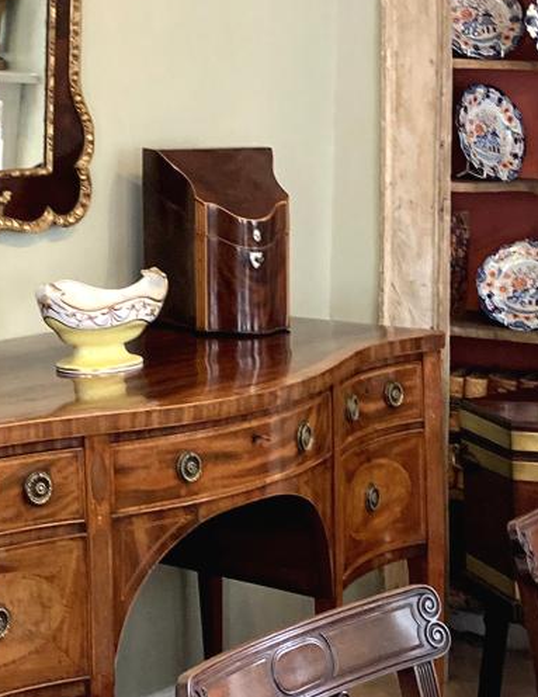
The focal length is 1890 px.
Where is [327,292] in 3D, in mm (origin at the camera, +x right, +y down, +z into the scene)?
(153, -144, 4905)

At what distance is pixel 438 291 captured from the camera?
4801 millimetres

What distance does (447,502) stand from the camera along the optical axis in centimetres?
467

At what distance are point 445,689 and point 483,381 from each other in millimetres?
786

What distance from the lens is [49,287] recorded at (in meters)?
3.43

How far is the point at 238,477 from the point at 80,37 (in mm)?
1124

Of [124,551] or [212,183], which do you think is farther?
[212,183]

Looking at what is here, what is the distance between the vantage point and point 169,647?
14.6 feet

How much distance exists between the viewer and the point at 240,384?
342 cm

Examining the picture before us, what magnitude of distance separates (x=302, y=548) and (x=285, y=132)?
1.23 m

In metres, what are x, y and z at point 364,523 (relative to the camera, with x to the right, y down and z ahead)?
(0.19, 0.35, 3.84)

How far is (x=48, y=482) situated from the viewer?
3049 mm

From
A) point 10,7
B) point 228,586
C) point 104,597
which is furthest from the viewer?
point 228,586

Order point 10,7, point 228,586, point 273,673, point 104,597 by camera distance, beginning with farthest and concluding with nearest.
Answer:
point 228,586, point 10,7, point 104,597, point 273,673

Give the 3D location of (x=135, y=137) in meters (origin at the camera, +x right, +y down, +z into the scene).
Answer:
(-0.30, -0.47, 4.20)

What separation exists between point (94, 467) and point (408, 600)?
1099 millimetres

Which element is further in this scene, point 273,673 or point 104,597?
point 104,597

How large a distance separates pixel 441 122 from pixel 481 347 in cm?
64

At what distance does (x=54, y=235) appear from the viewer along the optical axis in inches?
158

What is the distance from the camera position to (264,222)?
3.93 meters

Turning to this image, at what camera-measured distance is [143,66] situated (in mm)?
4205

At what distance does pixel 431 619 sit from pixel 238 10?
2.61 m
